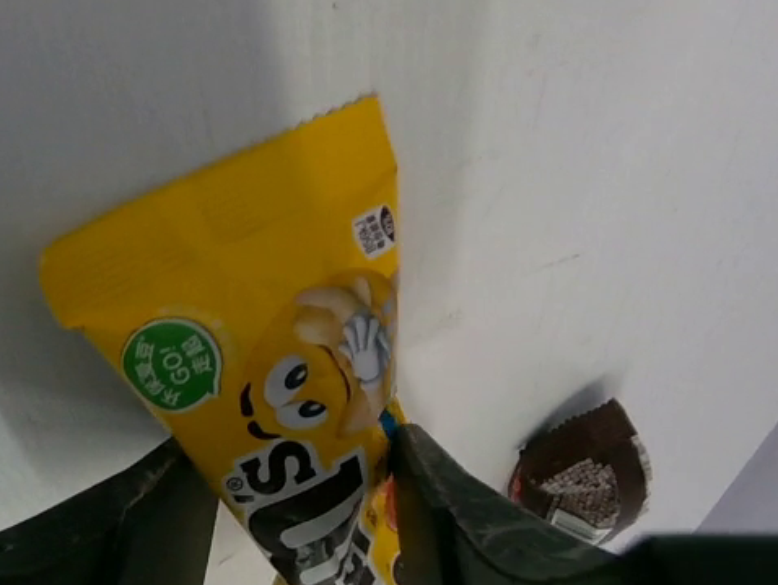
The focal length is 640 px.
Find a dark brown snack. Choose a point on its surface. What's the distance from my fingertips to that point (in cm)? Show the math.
Where the fingertips would meet: pixel (303, 430), depth ≈ 14.9 cm
Dark brown snack: pixel (583, 473), depth ≈ 22.8 cm
Ahead = object depth - fingertip depth = 22.8 - 14.9 = 7.9 cm
Right of the fingertips ≈ 9.7 cm
Down from the fingertips ≈ 2.4 cm
Distance = sqrt(ahead^2 + right^2 + down^2) = sqrt(7.9^2 + 9.7^2 + 2.4^2) = 12.7 cm
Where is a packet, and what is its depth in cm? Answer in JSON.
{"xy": [235, 290], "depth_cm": 10.5}
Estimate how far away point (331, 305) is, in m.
0.111
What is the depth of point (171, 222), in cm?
10.2
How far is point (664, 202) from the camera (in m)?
0.185
